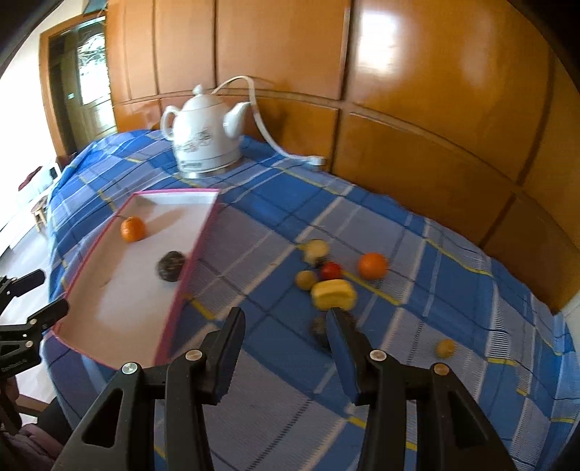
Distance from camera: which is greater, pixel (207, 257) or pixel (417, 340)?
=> pixel (207, 257)
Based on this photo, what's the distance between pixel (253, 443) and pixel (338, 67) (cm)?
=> approx. 56.2 cm
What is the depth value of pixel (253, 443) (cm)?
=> approx. 14.5 cm
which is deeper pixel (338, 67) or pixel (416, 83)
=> pixel (338, 67)
